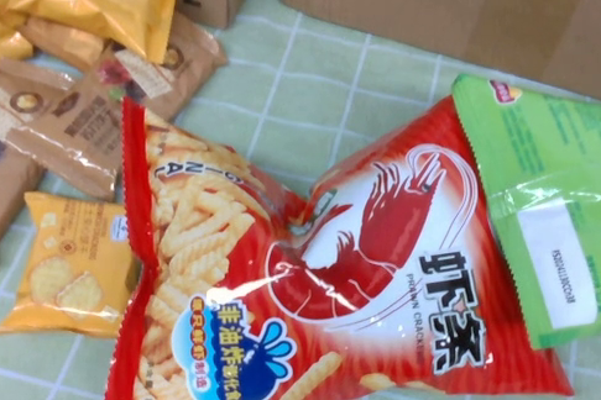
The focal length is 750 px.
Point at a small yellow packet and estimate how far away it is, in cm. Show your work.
Position in the image: (79, 280)
Edge pixels: (62, 330), (81, 201)
Size in the image = √((81 - 62)² + (330 - 201)²) = 130 px
True size ≈ 6.7 cm
Distance from the camera = focal length · true size / size in the image = 750 · 6.7 / 130 = 38.7 cm
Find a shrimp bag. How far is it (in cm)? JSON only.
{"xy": [277, 303], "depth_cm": 30.4}
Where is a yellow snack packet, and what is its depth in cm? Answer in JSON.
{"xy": [125, 9], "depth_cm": 42.1}
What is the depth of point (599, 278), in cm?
31.0
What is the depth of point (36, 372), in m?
0.358
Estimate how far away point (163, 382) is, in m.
0.314
